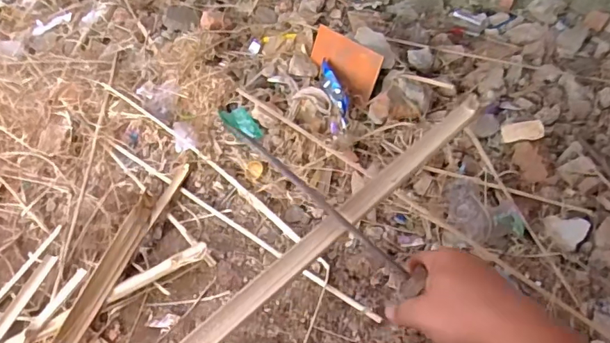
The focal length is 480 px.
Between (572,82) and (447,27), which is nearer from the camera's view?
(572,82)

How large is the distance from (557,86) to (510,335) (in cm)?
95.3

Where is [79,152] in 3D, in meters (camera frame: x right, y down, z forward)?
(-0.511, -0.043, 1.094)

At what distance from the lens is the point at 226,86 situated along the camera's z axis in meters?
1.124

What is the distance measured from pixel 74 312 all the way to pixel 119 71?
2.102 ft

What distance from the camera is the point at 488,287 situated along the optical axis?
1.200 ft

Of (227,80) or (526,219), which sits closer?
(526,219)

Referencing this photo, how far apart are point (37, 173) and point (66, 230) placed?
0.184 metres

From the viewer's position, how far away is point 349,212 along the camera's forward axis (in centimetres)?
46.2

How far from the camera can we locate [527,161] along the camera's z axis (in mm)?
958

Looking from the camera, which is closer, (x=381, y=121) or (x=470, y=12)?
(x=381, y=121)

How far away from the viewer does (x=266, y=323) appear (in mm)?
831

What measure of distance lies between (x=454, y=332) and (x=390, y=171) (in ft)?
0.586

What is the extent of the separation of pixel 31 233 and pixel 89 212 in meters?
0.125

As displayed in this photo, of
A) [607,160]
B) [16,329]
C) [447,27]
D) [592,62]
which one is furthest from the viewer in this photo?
[447,27]

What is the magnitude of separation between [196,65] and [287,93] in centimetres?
24.8

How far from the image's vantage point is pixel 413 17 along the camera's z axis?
1.302m

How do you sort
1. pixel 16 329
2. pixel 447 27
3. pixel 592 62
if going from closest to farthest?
pixel 16 329, pixel 592 62, pixel 447 27

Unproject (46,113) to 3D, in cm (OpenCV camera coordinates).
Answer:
(-61.1, -13.7, 114.0)

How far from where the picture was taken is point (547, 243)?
2.887 ft

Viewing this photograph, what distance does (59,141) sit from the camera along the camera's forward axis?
109.0 cm

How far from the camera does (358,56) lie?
105.5cm

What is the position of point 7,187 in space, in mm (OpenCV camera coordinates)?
(-644, 34, 1044)
